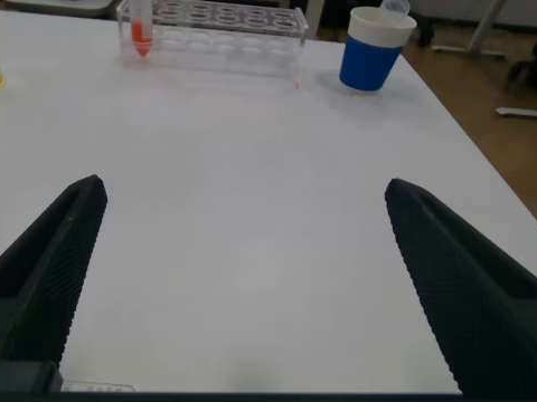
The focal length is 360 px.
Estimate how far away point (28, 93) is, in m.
0.425
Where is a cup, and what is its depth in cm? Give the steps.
Pixel: (379, 34)
Opposite edges: (346, 45), (398, 54)
Size in pixels = sqrt((398 - 346)**2 + (54 - 45)**2) = 53 px
Actual size ~ 6.3 cm
Depth = focal length * actual size / size in pixels = 360 * 6.3 / 53 = 42.8 cm
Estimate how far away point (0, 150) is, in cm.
34.6
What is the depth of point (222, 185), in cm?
33.4
